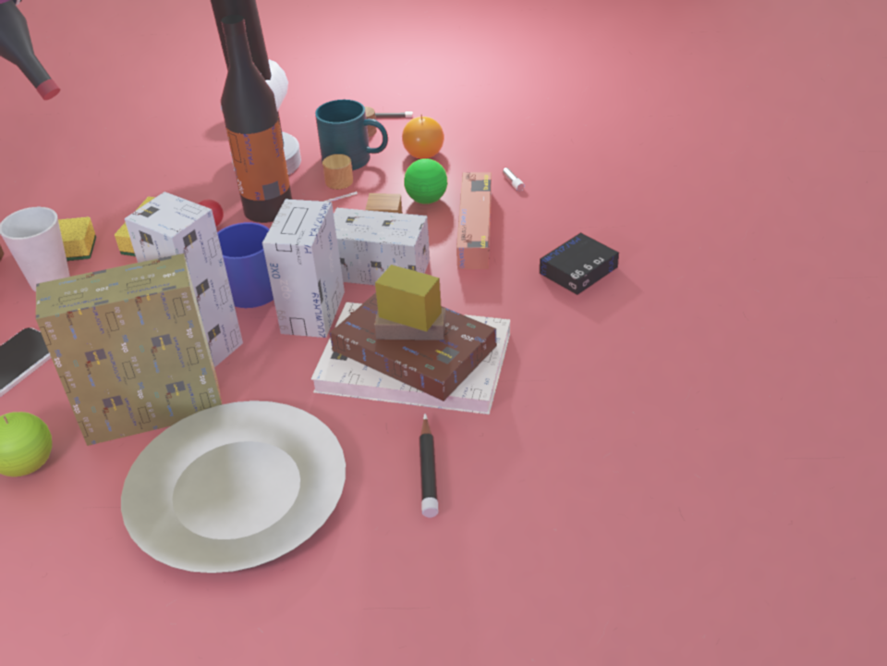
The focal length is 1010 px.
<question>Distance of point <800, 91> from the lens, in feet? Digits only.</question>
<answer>6</answer>
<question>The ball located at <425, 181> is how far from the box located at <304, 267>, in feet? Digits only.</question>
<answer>1</answer>
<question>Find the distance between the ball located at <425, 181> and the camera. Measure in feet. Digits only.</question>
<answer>5</answer>
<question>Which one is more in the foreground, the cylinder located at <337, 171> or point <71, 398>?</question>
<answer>point <71, 398></answer>
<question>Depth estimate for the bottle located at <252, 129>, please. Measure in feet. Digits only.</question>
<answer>5</answer>
